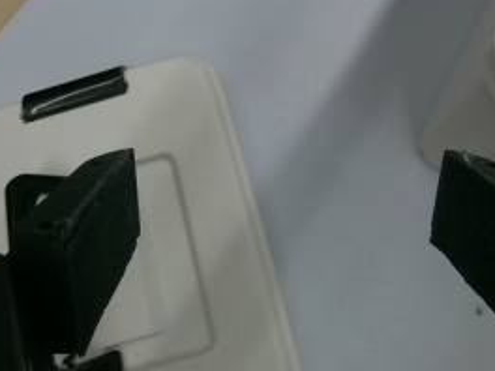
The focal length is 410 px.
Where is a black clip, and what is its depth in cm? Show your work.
Position in the image: (74, 90)
Edges: (20, 110), (125, 79)
Span in the image = sqrt((125 - 20)**2 + (110 - 79)**2) = 109 px
Real span ~ 7.0 cm
Distance from the camera = focal length * real span / span in the image = 410 * 7.0 / 109 = 26.3 cm
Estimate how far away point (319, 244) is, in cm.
24.9
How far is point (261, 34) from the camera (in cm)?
28.8
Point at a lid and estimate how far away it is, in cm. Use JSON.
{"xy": [229, 231], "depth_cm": 22.7}
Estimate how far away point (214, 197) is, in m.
0.23
